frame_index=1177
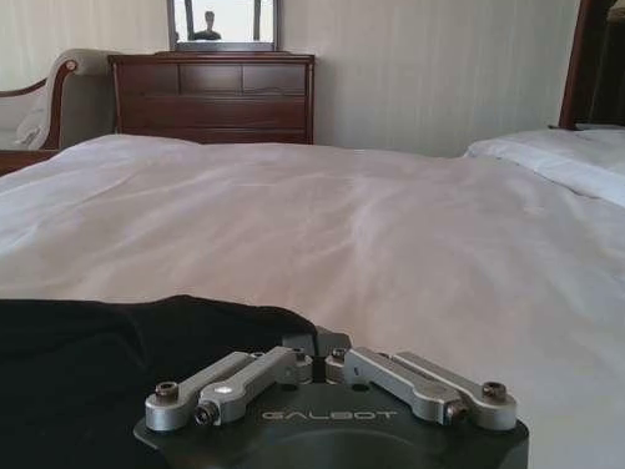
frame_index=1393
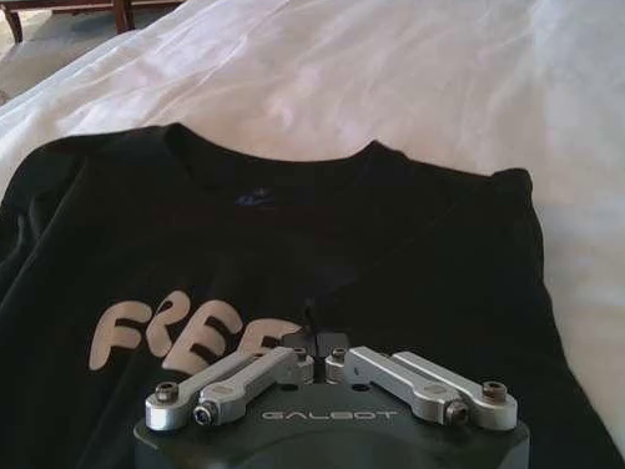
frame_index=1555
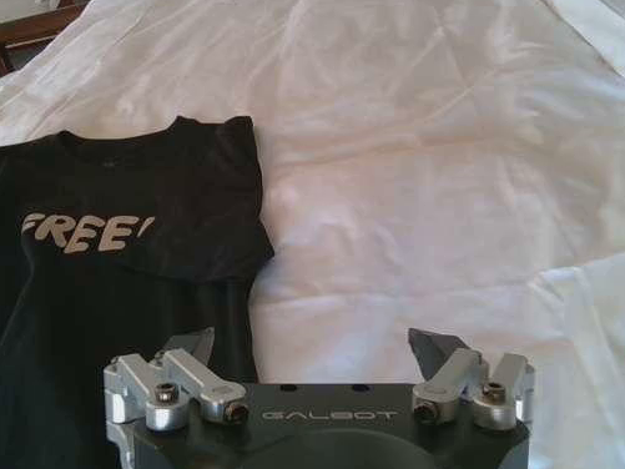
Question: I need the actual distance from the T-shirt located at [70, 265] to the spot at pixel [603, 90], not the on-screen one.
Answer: 60 centimetres

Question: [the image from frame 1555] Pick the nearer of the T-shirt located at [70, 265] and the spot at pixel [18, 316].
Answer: The spot at pixel [18, 316]

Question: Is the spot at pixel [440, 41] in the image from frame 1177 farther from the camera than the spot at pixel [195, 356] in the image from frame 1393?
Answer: Yes

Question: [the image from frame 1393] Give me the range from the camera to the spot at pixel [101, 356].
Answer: 28 centimetres

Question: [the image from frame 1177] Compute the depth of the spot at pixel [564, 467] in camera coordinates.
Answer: 27 centimetres

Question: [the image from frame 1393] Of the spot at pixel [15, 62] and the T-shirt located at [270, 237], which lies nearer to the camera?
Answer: The T-shirt located at [270, 237]

